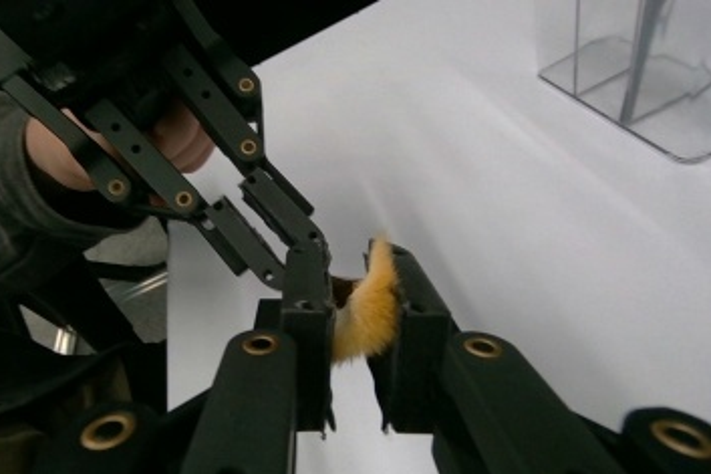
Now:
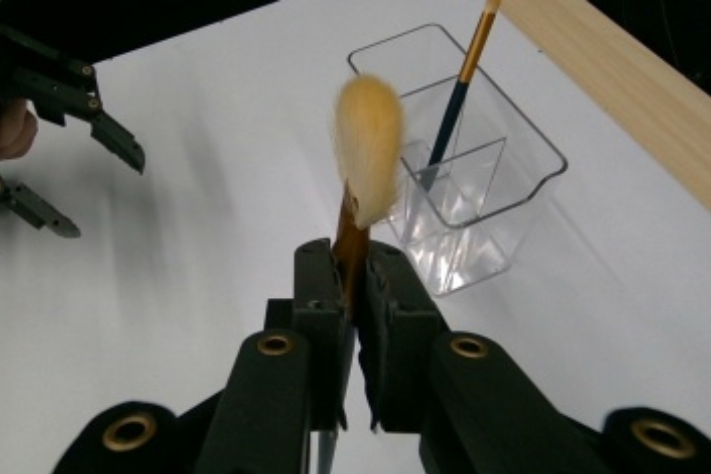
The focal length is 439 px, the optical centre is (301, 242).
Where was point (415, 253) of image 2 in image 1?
[652, 116]
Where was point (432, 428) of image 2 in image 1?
on the gripper
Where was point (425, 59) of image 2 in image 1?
out of view
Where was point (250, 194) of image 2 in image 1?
[419, 127]
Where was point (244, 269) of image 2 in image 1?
[428, 188]
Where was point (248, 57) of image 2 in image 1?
[391, 28]
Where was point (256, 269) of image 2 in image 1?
[442, 185]
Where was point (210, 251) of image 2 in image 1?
[386, 181]
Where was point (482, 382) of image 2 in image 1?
on the gripper
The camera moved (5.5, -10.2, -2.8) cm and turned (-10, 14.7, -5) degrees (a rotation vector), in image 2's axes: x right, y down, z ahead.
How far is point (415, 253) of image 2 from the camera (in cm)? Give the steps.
Match in image 1: (652, 116)
Lens distortion: small
With the camera's turn undone = (652, 116) rotated by (10, -14.7, 5) degrees = (520, 79)
Shift in y = 79 - 253 = -174 px
Pixels from centre = 79 - 242 = -163 px
Depth = (focal length * move down - pixels from centre * move ahead) / shift = (439 * (-10.2) - (-163) * (-2.8)) / (-174) = (-4477.8 - 456.4) / (-174) = -4934.2 / (-174) = 28.4 cm
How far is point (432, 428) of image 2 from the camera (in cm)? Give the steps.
Match in image 1: it moves with the camera, so can't triangulate
Depth by eye ~ 7.2 cm
